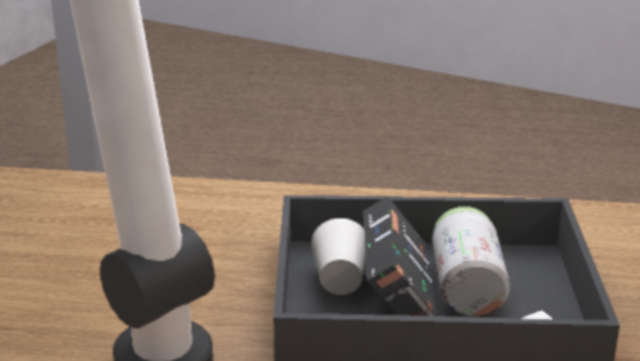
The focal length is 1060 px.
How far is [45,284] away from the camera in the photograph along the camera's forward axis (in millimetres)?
1443

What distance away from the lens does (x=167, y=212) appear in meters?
1.178

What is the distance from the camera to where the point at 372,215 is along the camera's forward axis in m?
1.447

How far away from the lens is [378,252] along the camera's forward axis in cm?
135.8

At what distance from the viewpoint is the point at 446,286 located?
1.358m

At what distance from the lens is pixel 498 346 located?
4.166 ft

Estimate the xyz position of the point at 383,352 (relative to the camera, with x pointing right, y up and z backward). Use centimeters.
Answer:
(7.5, -20.5, -127.7)

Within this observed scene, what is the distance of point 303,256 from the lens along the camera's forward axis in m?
1.509

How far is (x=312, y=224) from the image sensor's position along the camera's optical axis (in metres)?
1.531

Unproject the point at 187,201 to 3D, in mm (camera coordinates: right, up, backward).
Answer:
(-208, -33, -1653)

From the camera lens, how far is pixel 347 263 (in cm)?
138.2
